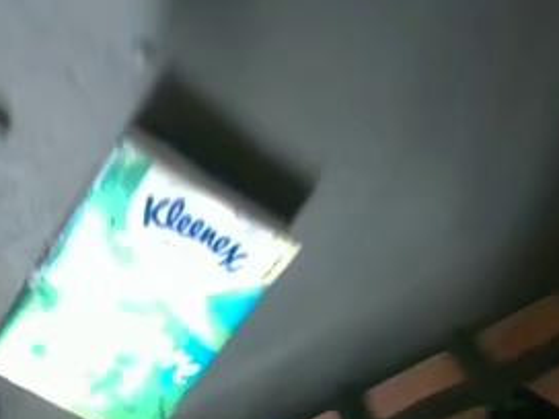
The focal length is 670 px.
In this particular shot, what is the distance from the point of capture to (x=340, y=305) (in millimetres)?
205

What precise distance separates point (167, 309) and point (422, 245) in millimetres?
79

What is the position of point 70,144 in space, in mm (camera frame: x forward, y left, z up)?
(181, 58, 18)

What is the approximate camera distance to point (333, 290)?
0.204 metres

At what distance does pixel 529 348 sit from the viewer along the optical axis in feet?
0.635

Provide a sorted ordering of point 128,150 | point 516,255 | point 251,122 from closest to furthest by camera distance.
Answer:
point 128,150 → point 251,122 → point 516,255

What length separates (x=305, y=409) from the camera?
0.210 meters

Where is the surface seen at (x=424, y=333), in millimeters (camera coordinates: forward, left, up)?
(210, -43, -37)

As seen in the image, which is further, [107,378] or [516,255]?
[516,255]

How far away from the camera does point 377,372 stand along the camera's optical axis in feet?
0.692

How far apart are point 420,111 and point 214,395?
0.344ft

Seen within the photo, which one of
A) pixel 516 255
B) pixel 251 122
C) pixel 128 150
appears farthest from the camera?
pixel 516 255

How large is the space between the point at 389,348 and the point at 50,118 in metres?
0.121

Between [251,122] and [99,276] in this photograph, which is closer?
[99,276]

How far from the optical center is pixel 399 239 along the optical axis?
0.202m

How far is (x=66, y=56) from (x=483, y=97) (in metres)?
0.116

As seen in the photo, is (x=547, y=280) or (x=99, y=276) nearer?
(x=99, y=276)

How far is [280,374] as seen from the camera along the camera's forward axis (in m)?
0.208

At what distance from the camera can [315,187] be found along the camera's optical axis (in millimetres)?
194

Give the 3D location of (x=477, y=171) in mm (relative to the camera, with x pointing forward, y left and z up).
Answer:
(200, -56, 11)

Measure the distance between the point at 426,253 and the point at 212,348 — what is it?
0.071 metres

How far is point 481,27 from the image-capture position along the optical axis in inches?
7.39
